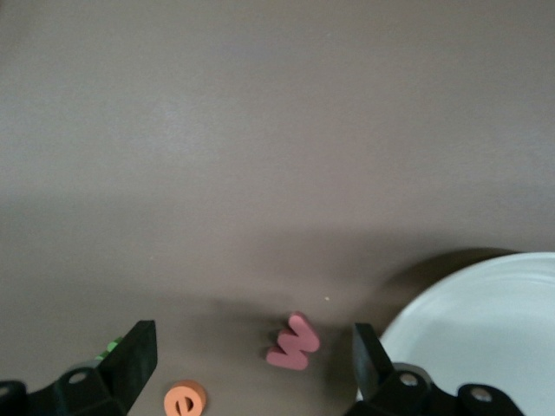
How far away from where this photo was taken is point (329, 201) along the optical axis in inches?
8.47

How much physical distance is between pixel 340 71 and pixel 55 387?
20.8 centimetres

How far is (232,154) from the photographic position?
218mm

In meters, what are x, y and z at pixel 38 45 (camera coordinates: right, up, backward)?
(-0.163, 0.111, -0.225)

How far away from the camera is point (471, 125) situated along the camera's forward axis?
0.675 ft

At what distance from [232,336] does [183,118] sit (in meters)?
0.149

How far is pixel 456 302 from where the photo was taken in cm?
20.0

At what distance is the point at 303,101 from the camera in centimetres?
21.3

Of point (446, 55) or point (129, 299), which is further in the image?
point (129, 299)

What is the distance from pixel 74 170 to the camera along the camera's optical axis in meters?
0.228

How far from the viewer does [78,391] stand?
0.100 m

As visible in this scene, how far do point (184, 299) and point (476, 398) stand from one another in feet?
0.586

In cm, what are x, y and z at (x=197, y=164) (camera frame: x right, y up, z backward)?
(-5.4, 3.0, -22.1)

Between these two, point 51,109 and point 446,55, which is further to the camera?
point 51,109

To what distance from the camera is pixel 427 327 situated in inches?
7.90

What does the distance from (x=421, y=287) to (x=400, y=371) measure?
4.43 inches
